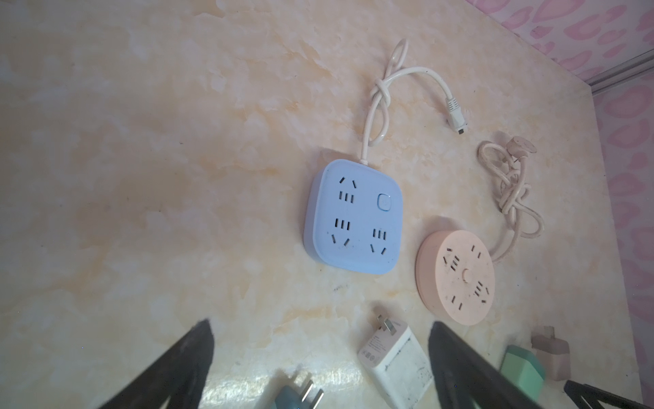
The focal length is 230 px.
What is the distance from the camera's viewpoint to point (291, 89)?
0.248m

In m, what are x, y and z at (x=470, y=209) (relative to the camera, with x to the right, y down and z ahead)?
(0.216, 0.007, 0.327)

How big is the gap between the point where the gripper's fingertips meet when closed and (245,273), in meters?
0.126

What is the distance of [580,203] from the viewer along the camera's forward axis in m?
0.449

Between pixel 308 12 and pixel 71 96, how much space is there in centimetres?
24.4

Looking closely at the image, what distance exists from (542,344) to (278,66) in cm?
49.5

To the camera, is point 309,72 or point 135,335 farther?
point 309,72

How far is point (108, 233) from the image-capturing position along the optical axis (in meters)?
0.171

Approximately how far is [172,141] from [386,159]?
8.94 inches

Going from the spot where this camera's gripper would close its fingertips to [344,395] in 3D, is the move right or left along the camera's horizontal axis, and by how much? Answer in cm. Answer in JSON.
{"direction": "right", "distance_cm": 2.4}

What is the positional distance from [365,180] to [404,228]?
90 mm

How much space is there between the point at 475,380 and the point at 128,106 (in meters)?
0.268

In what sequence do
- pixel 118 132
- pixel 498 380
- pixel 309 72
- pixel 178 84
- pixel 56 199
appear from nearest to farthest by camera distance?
pixel 498 380
pixel 56 199
pixel 118 132
pixel 178 84
pixel 309 72

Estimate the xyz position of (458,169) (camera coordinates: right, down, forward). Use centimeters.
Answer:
(20.2, -4.7, 33.1)

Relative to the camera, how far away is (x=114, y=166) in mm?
179

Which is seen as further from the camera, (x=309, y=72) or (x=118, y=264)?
(x=309, y=72)

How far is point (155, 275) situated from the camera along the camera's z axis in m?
0.178

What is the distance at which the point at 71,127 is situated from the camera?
0.172 metres

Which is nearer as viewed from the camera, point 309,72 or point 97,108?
point 97,108

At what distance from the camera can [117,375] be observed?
16.1cm

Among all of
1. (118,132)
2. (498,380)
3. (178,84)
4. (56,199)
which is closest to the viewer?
(498,380)

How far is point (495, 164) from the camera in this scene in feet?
1.202

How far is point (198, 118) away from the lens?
0.208 m

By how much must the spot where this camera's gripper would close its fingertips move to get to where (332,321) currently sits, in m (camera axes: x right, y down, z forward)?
(0.013, 0.058, 0.131)

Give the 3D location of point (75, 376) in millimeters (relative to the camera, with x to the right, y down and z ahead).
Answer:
(-164, 109, 153)

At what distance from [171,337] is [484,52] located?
1.915ft

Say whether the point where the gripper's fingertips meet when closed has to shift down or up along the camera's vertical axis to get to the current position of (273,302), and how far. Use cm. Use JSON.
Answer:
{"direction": "down", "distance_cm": 3.3}
